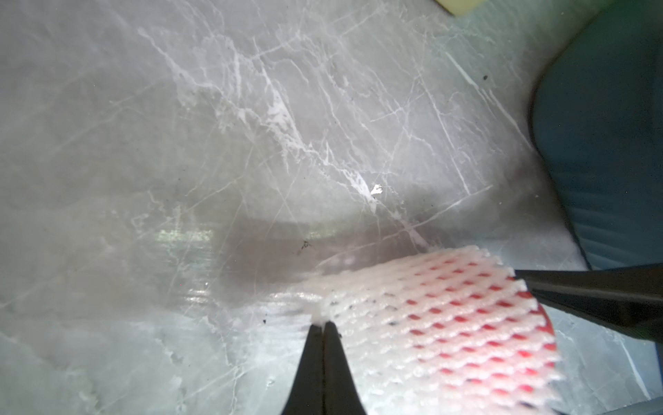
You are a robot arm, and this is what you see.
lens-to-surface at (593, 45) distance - 138 millimetres
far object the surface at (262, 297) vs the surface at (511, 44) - the surface at (511, 44)
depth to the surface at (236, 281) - 125 millimetres
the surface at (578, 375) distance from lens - 216 millimetres
